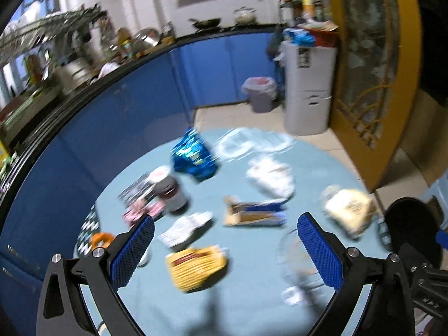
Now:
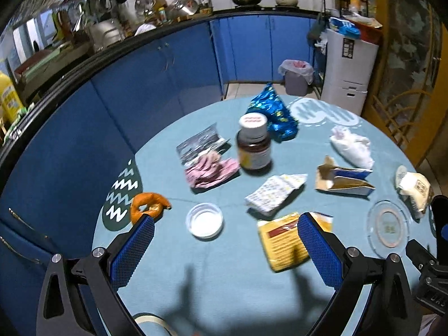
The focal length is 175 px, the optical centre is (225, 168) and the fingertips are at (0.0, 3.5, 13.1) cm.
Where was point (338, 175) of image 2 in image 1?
[244, 210]
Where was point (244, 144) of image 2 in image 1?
[159, 193]
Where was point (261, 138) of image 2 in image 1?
[167, 187]
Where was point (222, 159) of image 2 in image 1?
[150, 203]
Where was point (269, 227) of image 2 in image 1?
[172, 259]
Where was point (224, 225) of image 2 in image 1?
[150, 256]
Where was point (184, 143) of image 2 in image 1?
[125, 190]
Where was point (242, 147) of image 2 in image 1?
[159, 195]
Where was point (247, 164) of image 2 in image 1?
[166, 207]
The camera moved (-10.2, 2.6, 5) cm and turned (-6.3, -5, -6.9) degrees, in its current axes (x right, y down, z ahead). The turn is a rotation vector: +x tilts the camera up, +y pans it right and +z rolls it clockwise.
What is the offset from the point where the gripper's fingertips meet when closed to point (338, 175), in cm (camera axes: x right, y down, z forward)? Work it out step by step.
Match in image 1: (244, 210)
Lens distortion: too large to triangulate
Depth: about 18.6 cm
Right of the camera: about 14.1 cm
Down from the camera: about 0.8 cm
From the fingertips = (right, down, depth) - fingertips = (14.1, 0.8, 18.6) - (0.0, 3.5, 13.1) = (14.1, -2.7, 5.5) cm
If I closed now, would that point be between the fingertips? no
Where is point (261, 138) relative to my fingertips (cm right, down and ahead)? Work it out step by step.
Match in image 1: (167, 187)
Lens distortion: small
Without the rotation = (167, 187) rotated by (6.3, 5, 6.9) degrees = (183, 161)
Shift in x = 183 - 261 = -78 px
Pixels from centre = 183 - 225 = -42 px
Depth = (focal length * move right - pixels from centre * move ahead) / shift = (175 * (-10.2) - (-42) * 5) / (-78) = (-1785 - (-210)) / (-78) = -1575 / (-78) = 20.2 cm
Right of the camera: about 4.1 cm
Down from the camera: about -3.6 cm
From the fingertips = (right, down, depth) - fingertips = (4.1, -3.6, 20.2) - (0.0, 3.5, 13.1) = (4.1, -7.1, 7.1) cm
If I closed now, would that point be between the fingertips? no
